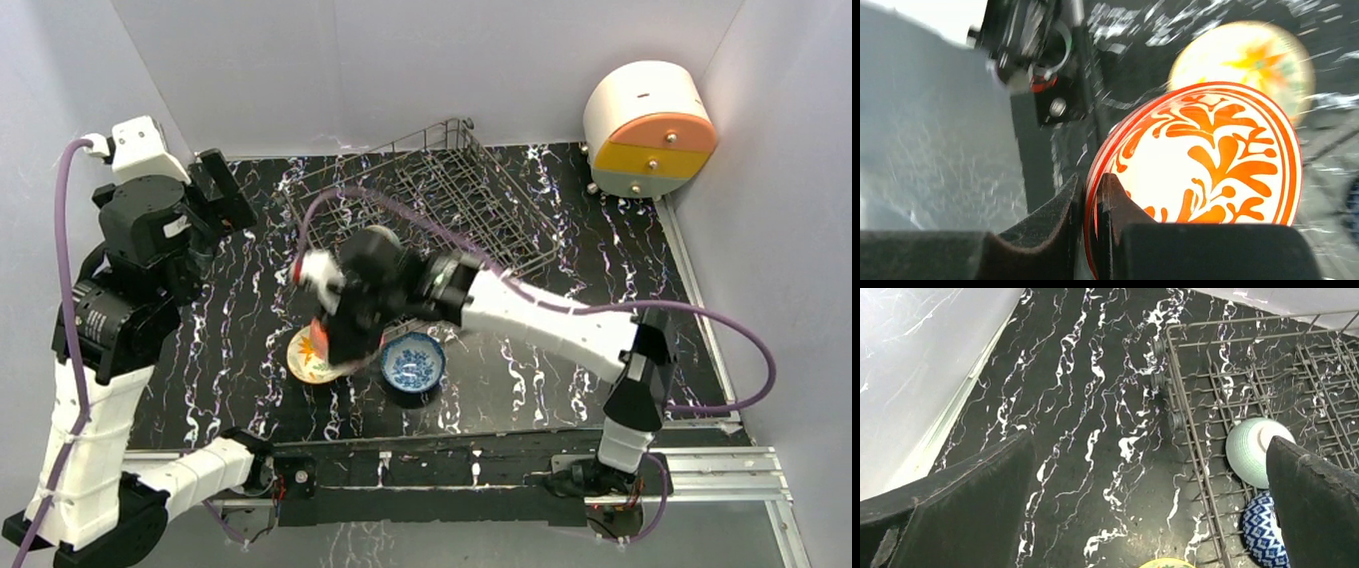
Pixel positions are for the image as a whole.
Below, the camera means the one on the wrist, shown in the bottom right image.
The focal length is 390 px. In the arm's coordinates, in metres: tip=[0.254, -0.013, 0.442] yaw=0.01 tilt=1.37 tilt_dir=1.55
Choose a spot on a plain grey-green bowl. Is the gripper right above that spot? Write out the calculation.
Plain grey-green bowl: at (1254, 450)
Going straight down, the gripper lands at: (1103, 558)
Error right in the image ≈ 0.202 m
Error up in the image ≈ 0.144 m
Image right, in the arm's axes = (cos(yaw), sin(yaw)) = (cos(0.01), sin(0.01)) = (1.000, 0.010)
Image up, in the arm's axes = (-sin(yaw), cos(yaw)) = (-0.010, 1.000)
Move = error right × image right + error up × image up = 0.202 × (1.000, 0.010) + 0.144 × (-0.010, 1.000) = (0.201, 0.146) m
Goal = tip + move = (0.254, -0.013) + (0.201, 0.146) = (0.455, 0.133) m
Distance to move = √(0.201² + 0.146²) = 0.248 m
Lined up (within 0.02 m)? 0.248 ≥ 0.02, so no
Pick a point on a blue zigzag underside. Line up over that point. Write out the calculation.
Blue zigzag underside: at (1269, 529)
Going straight down, the gripper lands at: (1103, 558)
Error right in the image ≈ 0.217 m
Error up in the image ≈ 0.036 m
Image right, in the arm's axes = (cos(yaw), sin(yaw)) = (cos(0.01), sin(0.01)) = (1.000, 0.010)
Image up, in the arm's axes = (-sin(yaw), cos(yaw)) = (-0.010, 1.000)
Move = error right × image right + error up × image up = 0.217 × (1.000, 0.010) + 0.036 × (-0.010, 1.000) = (0.217, 0.038) m
Goal = tip + move = (0.254, -0.013) + (0.217, 0.038) = (0.471, 0.025) m
Distance to move = √(0.217² + 0.038²) = 0.220 m
Lined up already (within 0.02 m)? 0.220 ≥ 0.02, so no
